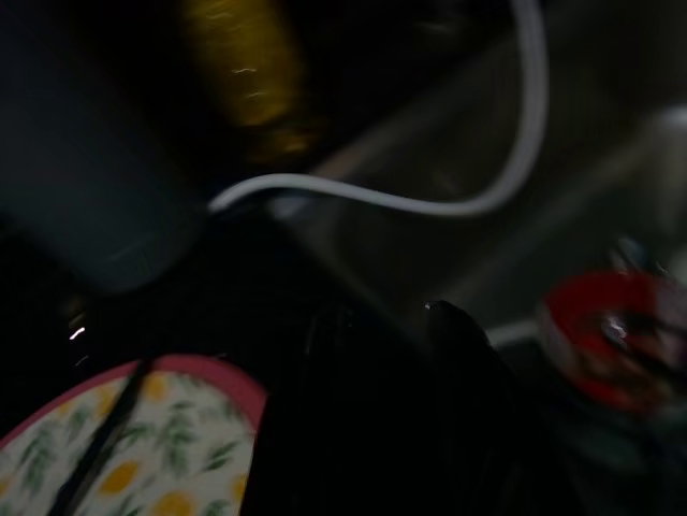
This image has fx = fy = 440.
The point at (x=345, y=245) sits 34.3 centimeters from the camera.
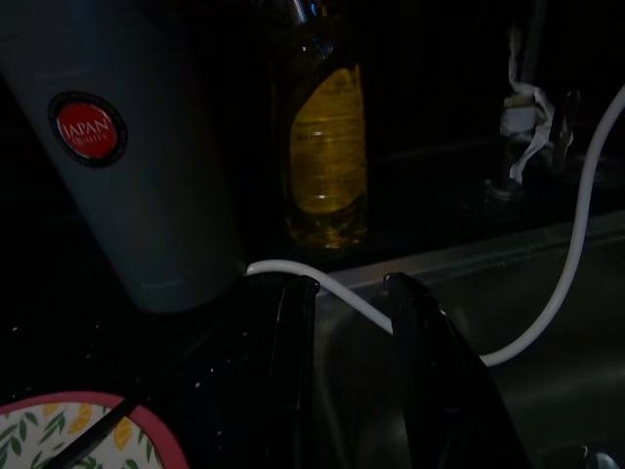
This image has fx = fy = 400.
The point at (x=190, y=293) sits 32.2 centimeters from the camera.
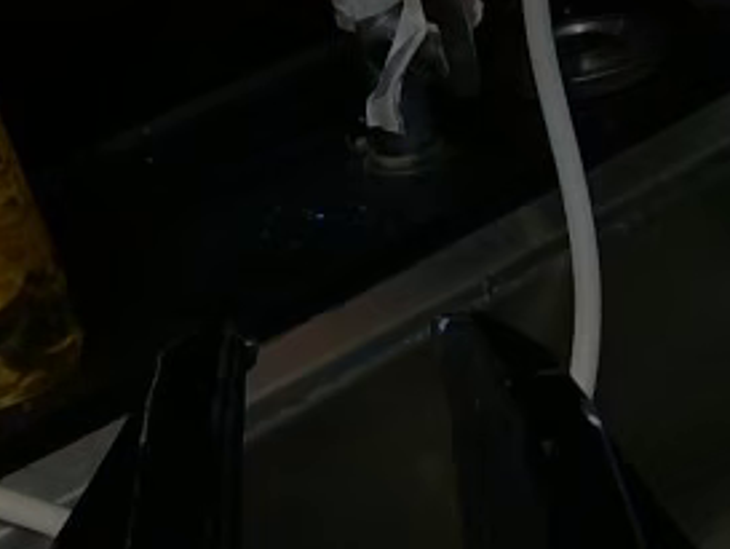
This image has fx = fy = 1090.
The point at (x=645, y=153) sits 49.8 centimeters from the camera.
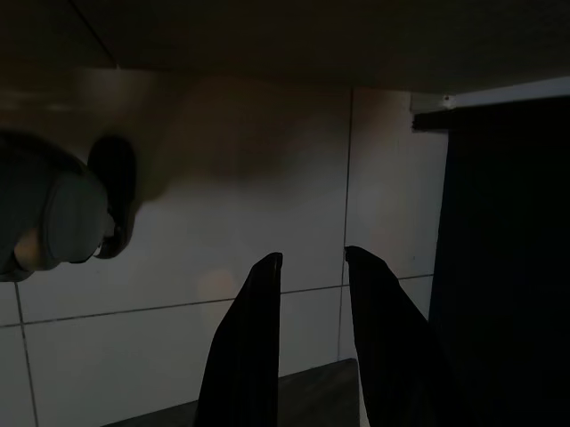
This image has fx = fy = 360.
The point at (x=342, y=92) sits 62.5 centimeters from the camera.
